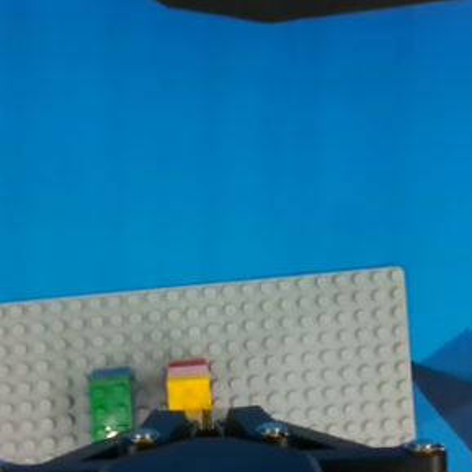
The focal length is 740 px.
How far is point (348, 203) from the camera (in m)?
0.313
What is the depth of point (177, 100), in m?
0.304
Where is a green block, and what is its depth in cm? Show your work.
Pixel: (108, 386)
Opposite edges: (91, 406), (131, 405)
Size in pixels = sqrt((131 - 91)^2 + (406 - 405)^2) = 40 px
Physical size ≈ 1.6 cm
Depth = focal length * physical size / size in pixels = 740 * 1.6 / 40 = 29.6 cm
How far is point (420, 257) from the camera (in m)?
0.317
